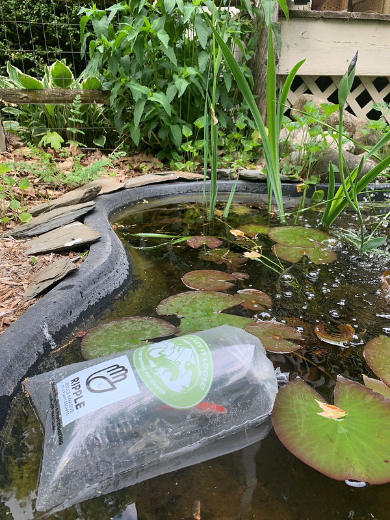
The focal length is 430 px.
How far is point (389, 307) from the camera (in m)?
0.774
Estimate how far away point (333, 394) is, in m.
0.581
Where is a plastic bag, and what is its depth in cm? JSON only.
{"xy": [148, 411], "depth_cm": 51.3}
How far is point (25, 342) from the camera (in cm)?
61.9
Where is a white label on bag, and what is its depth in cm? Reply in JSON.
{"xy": [95, 388], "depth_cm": 50.9}
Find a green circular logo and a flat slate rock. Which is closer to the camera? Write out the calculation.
Green circular logo: pixel (176, 370), depth ~ 52.8 cm
Flat slate rock: pixel (51, 220), depth ~ 111.8 cm
Comparison: 52.8 < 111.8
Closer: green circular logo
